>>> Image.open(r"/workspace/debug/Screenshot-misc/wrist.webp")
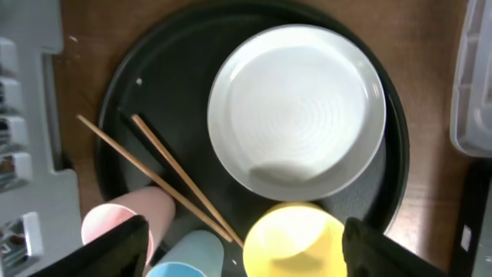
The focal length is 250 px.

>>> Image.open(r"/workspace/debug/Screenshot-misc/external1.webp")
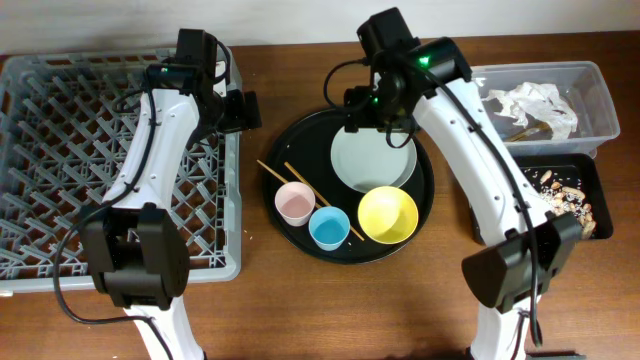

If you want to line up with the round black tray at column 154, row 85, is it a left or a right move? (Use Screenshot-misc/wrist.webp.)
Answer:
left
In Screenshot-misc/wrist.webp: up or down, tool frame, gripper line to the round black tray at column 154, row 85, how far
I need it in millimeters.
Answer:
3 up
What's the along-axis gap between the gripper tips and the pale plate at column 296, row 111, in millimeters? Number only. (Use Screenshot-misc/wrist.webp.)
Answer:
198
